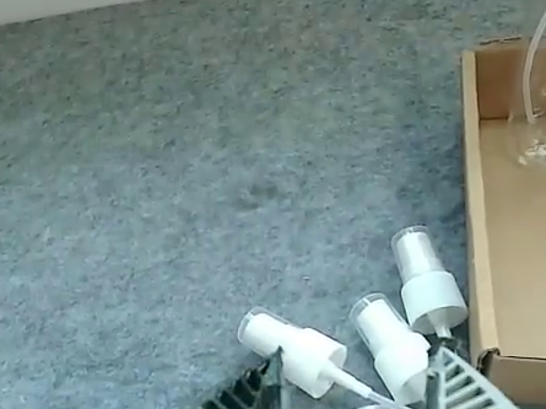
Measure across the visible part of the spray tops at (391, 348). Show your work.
Real size: about 1.9 cm
Endpoints: (374, 360), (416, 333)
Size in the image = sqrt((416 - 374)^2 + (360 - 333)^2) = 50 px
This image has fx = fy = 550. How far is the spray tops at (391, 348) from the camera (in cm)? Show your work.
Depth = focal length * real size / size in the image = 550 * 1.9 / 50 = 20.9 cm
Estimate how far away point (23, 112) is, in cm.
36.1
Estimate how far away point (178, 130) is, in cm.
32.2
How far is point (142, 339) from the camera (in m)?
0.250
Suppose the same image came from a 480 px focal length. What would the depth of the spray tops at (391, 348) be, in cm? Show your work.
Depth = focal length * real size / size in the image = 480 * 1.9 / 50 = 18.2 cm
